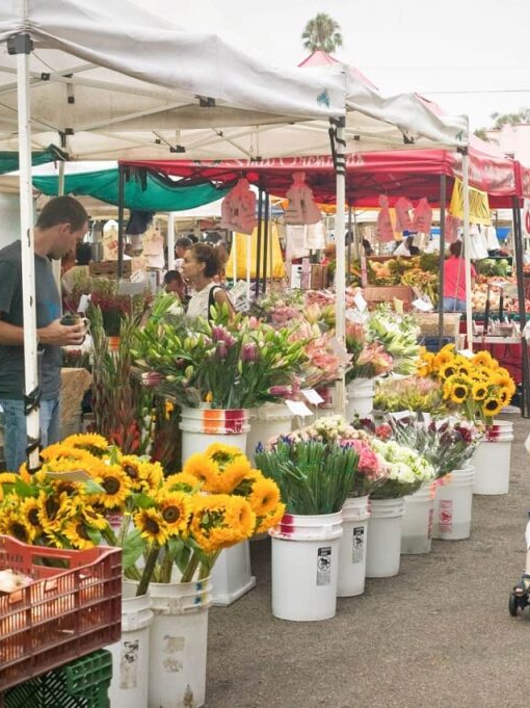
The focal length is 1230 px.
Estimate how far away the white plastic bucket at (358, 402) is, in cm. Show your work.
Edge pixels: (359, 378), (359, 419)
True span ≈ 31.5 cm
Span in the image = 419 − 378 = 41 px
Distance = focal length × true span / span in the image = 1230 × 31.5 / 41 = 945.0 cm
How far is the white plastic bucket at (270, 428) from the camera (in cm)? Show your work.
Edge pixels: (246, 449), (292, 415)
True span ≈ 35.4 cm
Span in the image = √((292 − 246)² + (449 − 415)²) = 57 px
Distance = focal length × true span / span in the image = 1230 × 35.4 / 57 = 763.9 cm
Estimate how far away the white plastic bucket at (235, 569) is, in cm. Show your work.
Edge pixels: (232, 546), (231, 604)
True span ≈ 33.3 cm
Span in the image = √((232 − 231)² + (604 − 546)²) = 58 px
Distance = focal length × true span / span in the image = 1230 × 33.3 / 58 = 706.2 cm
